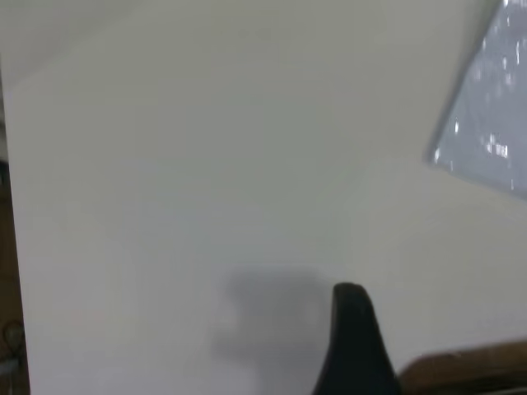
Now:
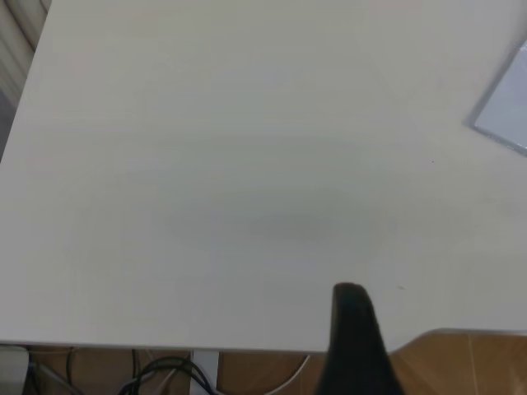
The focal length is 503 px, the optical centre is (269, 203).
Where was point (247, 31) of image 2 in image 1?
[204, 103]
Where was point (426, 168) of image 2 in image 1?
[393, 215]
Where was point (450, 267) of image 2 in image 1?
[425, 305]
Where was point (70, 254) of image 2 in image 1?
[111, 359]
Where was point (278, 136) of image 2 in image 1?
[258, 209]
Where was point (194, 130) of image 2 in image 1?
[182, 219]
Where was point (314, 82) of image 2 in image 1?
[279, 146]
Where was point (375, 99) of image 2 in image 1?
[337, 154]
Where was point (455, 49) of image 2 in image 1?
[404, 82]
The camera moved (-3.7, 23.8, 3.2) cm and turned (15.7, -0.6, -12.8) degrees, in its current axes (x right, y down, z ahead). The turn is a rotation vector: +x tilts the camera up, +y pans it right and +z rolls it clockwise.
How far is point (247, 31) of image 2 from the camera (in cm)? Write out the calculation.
In image 1: (204, 103)
Lens distortion: small
Corrected for the turn = (204, 103) rotated by (-15.7, 0.6, 12.8) degrees = (219, 230)
Shift in y = 230 − 31 = 199 px
Pixels from centre = 230 − 203 = 27 px
Depth = (focal length × move down − pixels from centre × move ahead) ÷ shift = (503 × 23.8 − 27 × 3.2) ÷ 199 = (11971.4 − 86.4) ÷ 199 = 11885 ÷ 199 = 59.7 cm
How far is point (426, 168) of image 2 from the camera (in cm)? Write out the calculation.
In image 1: (393, 215)
Lens distortion: small
Corrected for the turn = (393, 215) rotated by (-15.7, 0.6, 12.8) degrees = (383, 387)
Shift in y = 387 − 168 = 219 px
Pixels from centre = 387 − 203 = 184 px
Depth = (focal length × move down − pixels from centre × move ahead) ÷ shift = (503 × 23.8 − 184 × 3.2) ÷ 219 = (11971.4 − 588.8) ÷ 219 = 11382.6 ÷ 219 = 52.0 cm
